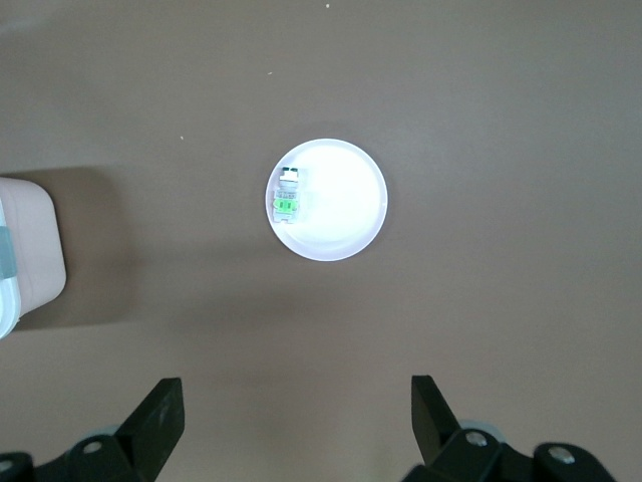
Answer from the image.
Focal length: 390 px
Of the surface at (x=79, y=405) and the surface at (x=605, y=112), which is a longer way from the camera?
the surface at (x=79, y=405)
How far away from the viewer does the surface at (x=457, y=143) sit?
roughly 58.7 centimetres
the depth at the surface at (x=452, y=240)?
roughly 60.7 centimetres
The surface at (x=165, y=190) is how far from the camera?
roughly 60.8 centimetres
